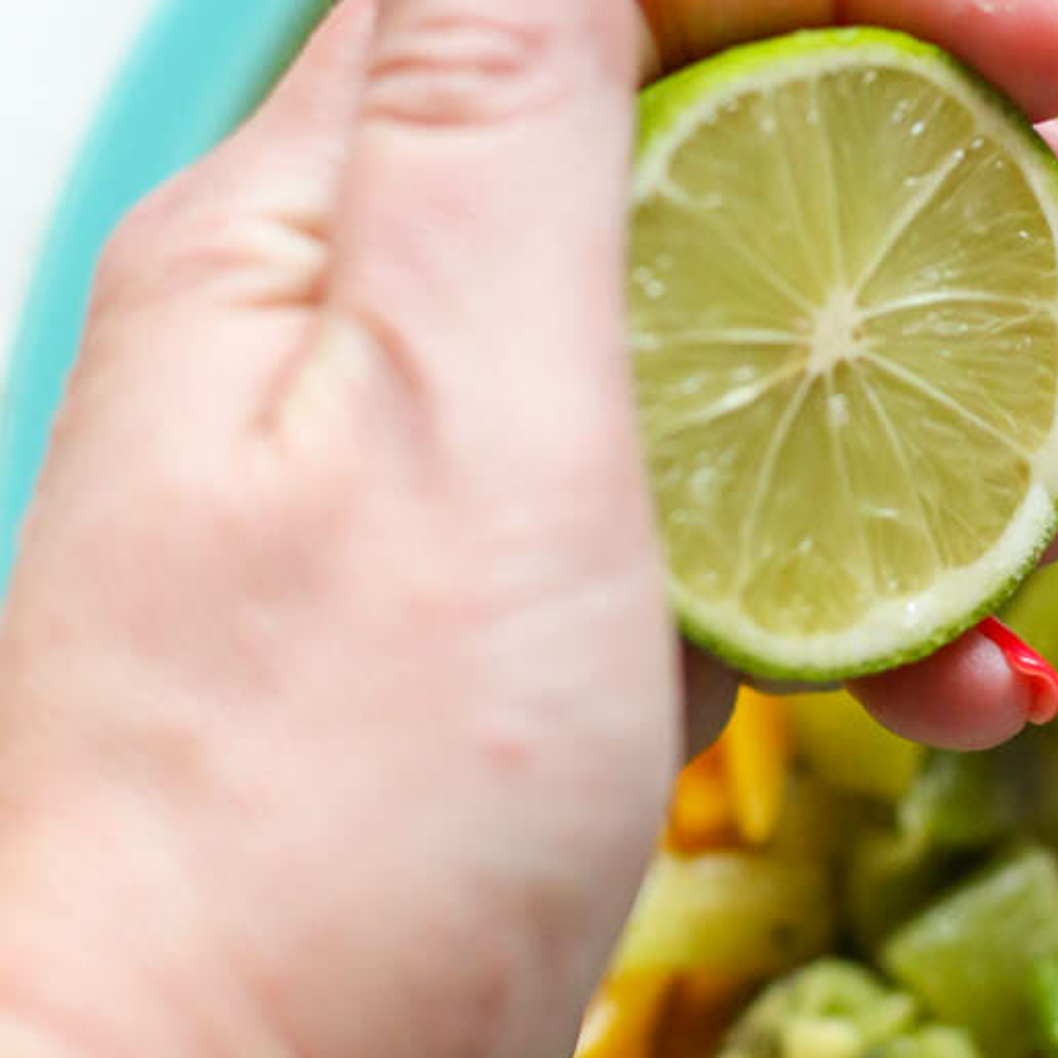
1. Find the distance between the halved lime seen at x=853, y=345 and the camera. Report lengths in centimetres.
Around 27.2 centimetres.
